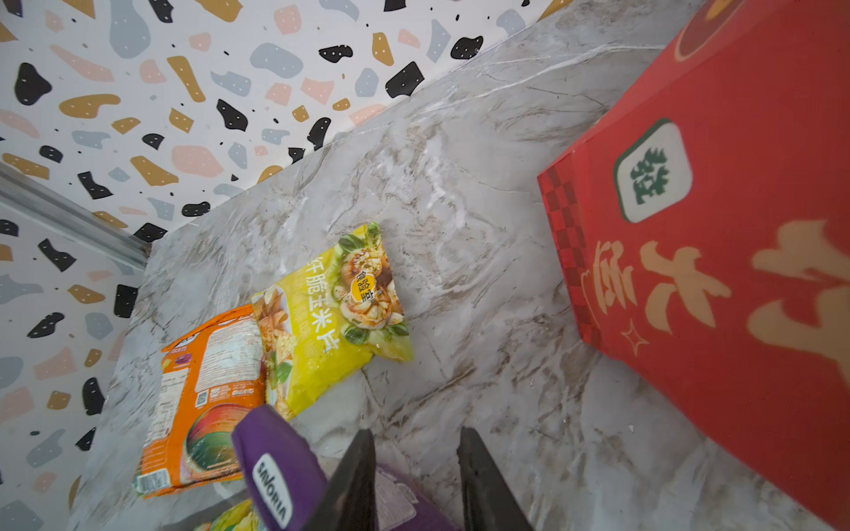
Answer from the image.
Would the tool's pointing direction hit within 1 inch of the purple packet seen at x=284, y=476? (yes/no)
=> no
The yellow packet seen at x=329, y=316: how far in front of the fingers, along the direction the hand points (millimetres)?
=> 134 millimetres in the pointing direction.
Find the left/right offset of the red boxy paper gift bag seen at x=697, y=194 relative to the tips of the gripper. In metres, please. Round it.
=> Roughly 0.08 metres right.
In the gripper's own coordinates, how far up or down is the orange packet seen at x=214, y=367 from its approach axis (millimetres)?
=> The gripper should go 103 millimetres down.
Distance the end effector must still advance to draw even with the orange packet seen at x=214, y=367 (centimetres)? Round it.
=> About 15 centimetres along the axis.
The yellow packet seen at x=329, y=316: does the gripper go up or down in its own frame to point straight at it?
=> It's down in the gripper's frame.
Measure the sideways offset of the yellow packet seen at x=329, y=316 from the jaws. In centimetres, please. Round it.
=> 7 centimetres left, approximately.
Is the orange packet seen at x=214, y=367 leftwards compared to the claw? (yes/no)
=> yes
